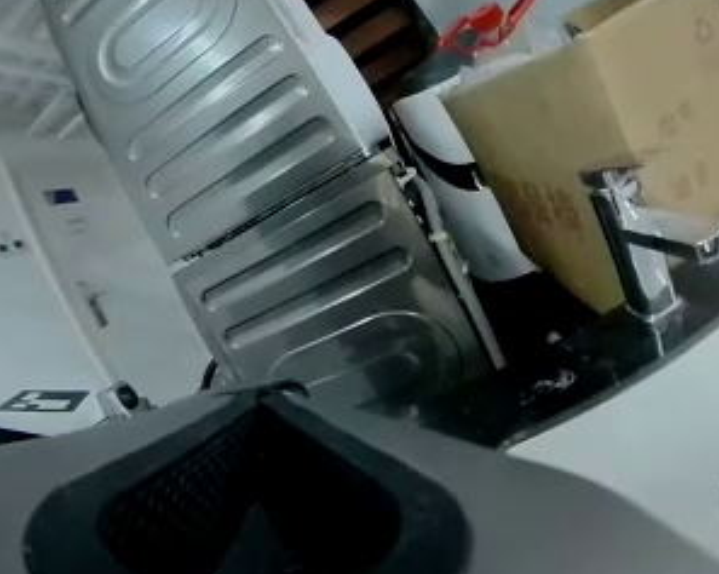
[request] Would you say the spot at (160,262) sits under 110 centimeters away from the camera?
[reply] no
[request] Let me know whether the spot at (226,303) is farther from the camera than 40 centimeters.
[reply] yes
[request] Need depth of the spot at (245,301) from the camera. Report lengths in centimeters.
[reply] about 72.0 centimeters
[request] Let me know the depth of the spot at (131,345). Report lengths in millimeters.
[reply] about 2147 millimeters
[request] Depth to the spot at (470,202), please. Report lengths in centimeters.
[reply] about 127.4 centimeters
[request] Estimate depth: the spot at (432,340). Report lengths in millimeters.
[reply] about 729 millimeters
